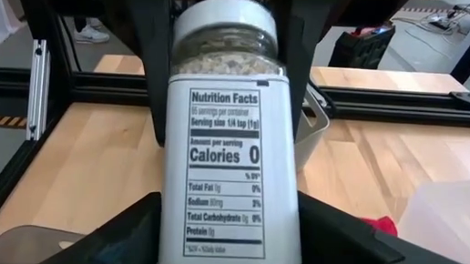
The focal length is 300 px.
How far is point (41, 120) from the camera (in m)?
0.48
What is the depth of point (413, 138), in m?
0.48
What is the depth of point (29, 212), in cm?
35.3
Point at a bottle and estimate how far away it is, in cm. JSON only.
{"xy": [230, 262], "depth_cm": 8.3}
